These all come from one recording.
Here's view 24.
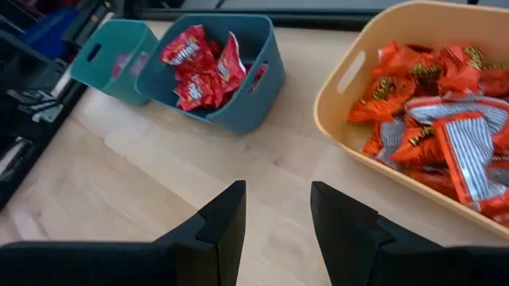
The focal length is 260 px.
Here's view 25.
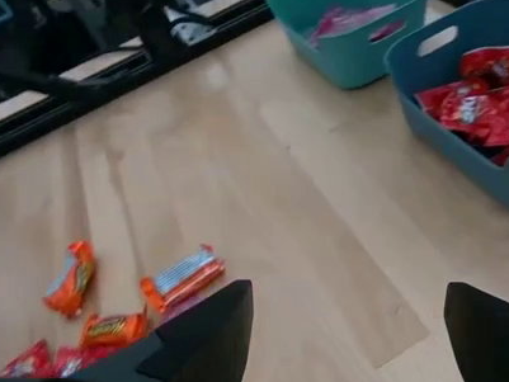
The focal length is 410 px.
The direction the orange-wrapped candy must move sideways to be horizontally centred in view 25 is right.
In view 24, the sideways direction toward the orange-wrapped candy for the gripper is right.
